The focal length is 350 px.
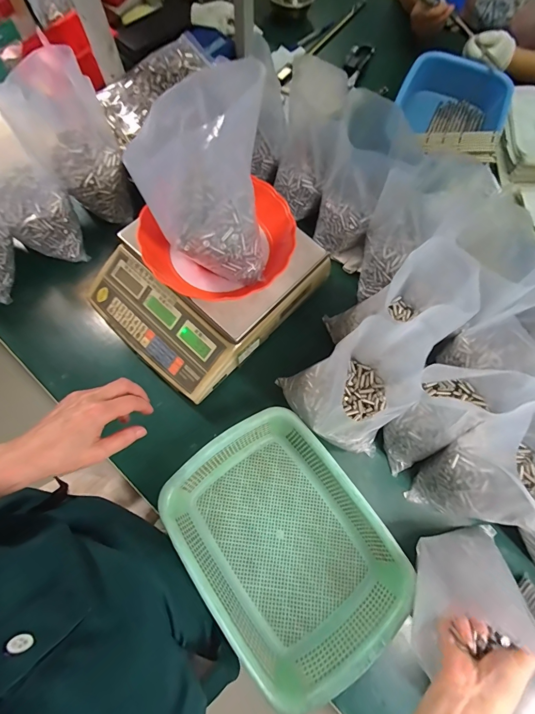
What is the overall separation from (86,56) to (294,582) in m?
1.000

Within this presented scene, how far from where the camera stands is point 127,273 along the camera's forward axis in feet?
1.790

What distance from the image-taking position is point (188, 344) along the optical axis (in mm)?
530

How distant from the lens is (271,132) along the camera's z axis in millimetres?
583

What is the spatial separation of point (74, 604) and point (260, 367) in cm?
50.4

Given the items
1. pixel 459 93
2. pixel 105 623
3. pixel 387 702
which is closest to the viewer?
pixel 105 623

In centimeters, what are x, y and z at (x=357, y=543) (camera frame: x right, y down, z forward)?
(12.8, 26.5, 50.2)

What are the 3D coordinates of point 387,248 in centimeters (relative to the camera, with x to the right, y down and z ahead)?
(19.1, -17.2, 56.1)

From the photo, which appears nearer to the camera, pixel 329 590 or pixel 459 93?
pixel 329 590

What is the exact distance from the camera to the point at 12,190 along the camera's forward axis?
1.835 feet

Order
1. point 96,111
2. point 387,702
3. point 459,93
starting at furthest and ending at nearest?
1. point 459,93
2. point 96,111
3. point 387,702

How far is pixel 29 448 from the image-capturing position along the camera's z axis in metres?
0.307

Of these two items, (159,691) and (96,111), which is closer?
(159,691)

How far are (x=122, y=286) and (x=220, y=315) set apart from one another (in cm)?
18.6

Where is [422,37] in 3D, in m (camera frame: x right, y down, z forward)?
(0.339, -0.697, 0.772)

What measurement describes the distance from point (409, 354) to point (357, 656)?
1.170 feet

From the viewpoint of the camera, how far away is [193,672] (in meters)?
0.322

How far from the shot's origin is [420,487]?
0.526 meters

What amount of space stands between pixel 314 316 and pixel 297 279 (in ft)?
0.623

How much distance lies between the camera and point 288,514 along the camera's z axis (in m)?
0.526

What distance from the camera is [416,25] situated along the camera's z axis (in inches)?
29.62

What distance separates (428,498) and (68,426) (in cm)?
48.3

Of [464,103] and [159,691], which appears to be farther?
[464,103]
